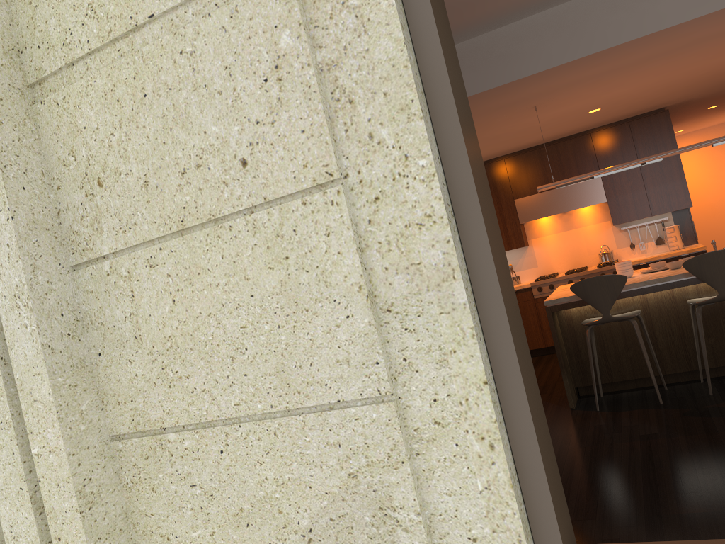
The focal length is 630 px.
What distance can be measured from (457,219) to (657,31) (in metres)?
3.58

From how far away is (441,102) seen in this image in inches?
57.8

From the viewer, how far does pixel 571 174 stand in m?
7.82

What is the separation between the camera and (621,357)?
5254 mm

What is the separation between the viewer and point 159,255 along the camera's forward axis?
1.78m

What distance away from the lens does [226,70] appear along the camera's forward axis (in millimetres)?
1623

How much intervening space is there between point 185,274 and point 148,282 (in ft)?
0.45

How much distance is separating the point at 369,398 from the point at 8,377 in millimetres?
1146

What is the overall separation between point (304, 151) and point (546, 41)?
3.56m

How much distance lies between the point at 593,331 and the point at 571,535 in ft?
13.0

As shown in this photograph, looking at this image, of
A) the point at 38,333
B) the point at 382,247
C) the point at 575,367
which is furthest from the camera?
the point at 575,367

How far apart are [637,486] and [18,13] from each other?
352 cm

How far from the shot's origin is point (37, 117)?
1.94 metres

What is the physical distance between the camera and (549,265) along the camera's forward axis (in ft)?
27.3

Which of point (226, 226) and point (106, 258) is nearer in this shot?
point (226, 226)

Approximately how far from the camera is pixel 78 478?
1805mm

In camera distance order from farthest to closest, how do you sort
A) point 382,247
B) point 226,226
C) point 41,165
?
point 41,165, point 226,226, point 382,247

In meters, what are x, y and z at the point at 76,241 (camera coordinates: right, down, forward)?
(-0.87, -0.09, 1.91)

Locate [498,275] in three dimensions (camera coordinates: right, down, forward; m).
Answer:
(0.31, 0.01, 1.46)

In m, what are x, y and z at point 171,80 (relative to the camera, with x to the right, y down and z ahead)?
(-0.52, -0.52, 1.70)

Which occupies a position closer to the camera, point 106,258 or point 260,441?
point 260,441

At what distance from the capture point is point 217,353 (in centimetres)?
172

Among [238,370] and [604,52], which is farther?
[604,52]
